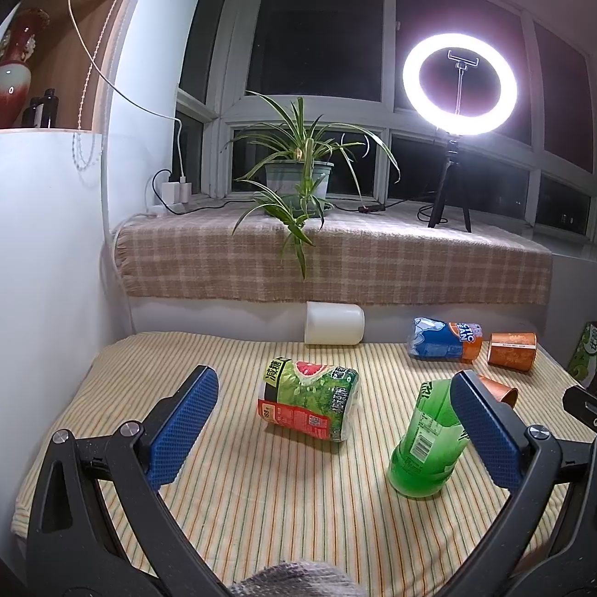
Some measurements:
**Question:** in the image, relative to the white cup at column 336, row 324, is the orange cup at column 513, row 351 left or right?
**Answer:** right

**Question:** Is the white cup at column 336, row 324 narrower than 3 centimetres or not?
**Answer:** no

**Question:** In the photo, is the potted plant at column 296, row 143 right or left of the orange cup at column 513, row 351?
**Answer:** left

**Question:** What vertical direction in the picture is the orange cup at column 513, row 351 from the potted plant, up or down?
**Answer:** down

**Question:** Down or up in the picture: which way must the potted plant go to end up at the white cup at column 336, row 324?
**Answer:** down

